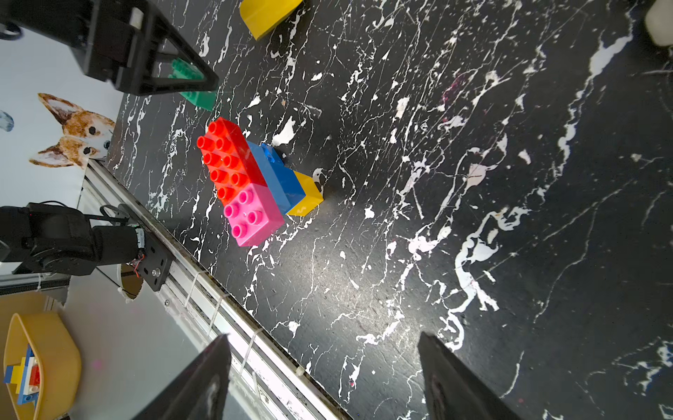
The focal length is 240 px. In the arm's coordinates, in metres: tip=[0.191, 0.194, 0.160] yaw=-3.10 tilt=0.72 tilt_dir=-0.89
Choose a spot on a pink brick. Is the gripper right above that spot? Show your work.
Pink brick: at (253, 215)
Going straight down, the gripper lands at: (400, 283)
Offset right in the image ≈ -0.078 m
Offset up in the image ≈ 0.054 m
Image right, in the arm's axes = (cos(yaw), sin(yaw)) = (cos(-3.10), sin(-3.10)) = (-0.999, -0.042)
Image up, in the arm's axes = (-sin(yaw), cos(yaw)) = (0.042, -0.999)
Move = offset right × image right + offset up × image up = -0.078 × (-0.999, -0.042) + 0.054 × (0.042, -0.999) = (0.080, -0.051) m
New position = tip + move = (0.191, 0.194) + (0.080, -0.051) = (0.271, 0.143) m
Distance to move = √(0.080² + (-0.051)²) = 0.095 m
Lined up (within 0.02 m)? 0.095 ≥ 0.02, so no
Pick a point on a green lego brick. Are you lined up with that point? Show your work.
Green lego brick: at (202, 99)
Going straight down, the gripper lands at: (400, 283)
Offset right in the image ≈ -0.179 m
Offset up in the image ≈ 0.172 m
Image right, in the arm's axes = (cos(yaw), sin(yaw)) = (cos(-3.10), sin(-3.10)) = (-0.999, -0.042)
Image up, in the arm's axes = (-sin(yaw), cos(yaw)) = (0.042, -0.999)
Move = offset right × image right + offset up × image up = -0.179 × (-0.999, -0.042) + 0.172 × (0.042, -0.999) = (0.186, -0.164) m
New position = tip + move = (0.191, 0.194) + (0.186, -0.164) = (0.377, 0.030) m
Distance to move = √(0.186² + (-0.164)²) = 0.248 m
Lined up (within 0.02 m)? 0.248 ≥ 0.02, so no
